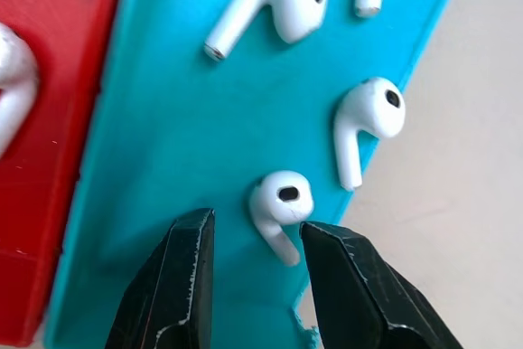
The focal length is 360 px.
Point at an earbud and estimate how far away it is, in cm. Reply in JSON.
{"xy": [280, 211], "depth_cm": 9.5}
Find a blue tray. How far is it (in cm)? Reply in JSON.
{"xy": [177, 138], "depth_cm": 9.3}
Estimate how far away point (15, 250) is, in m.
0.10
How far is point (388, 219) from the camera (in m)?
0.12
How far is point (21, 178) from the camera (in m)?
0.09
